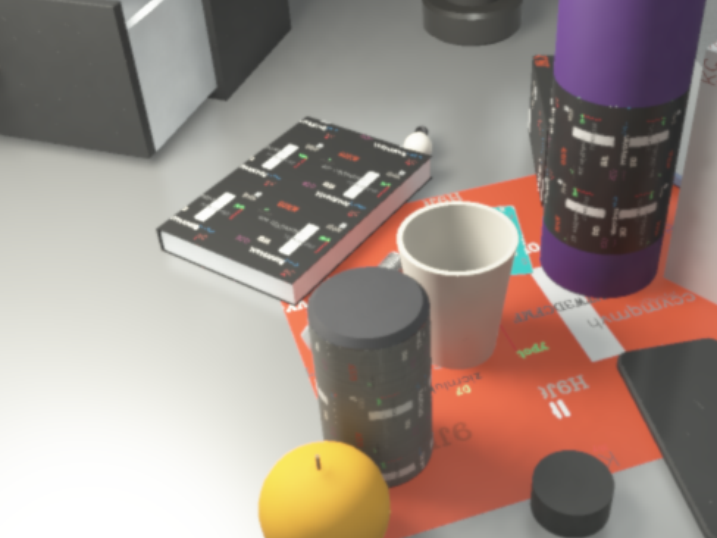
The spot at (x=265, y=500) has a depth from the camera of 504 millimeters.
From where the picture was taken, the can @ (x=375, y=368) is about 499 millimeters away.
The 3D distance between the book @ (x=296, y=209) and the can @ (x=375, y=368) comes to 279 millimeters.
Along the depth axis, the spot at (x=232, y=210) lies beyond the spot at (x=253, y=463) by 168 millimeters.
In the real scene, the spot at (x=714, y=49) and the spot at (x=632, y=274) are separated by 167 millimeters, point to point.
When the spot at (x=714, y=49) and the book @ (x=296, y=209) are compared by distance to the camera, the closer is the spot at (x=714, y=49).
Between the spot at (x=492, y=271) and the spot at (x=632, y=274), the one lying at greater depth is the spot at (x=632, y=274).
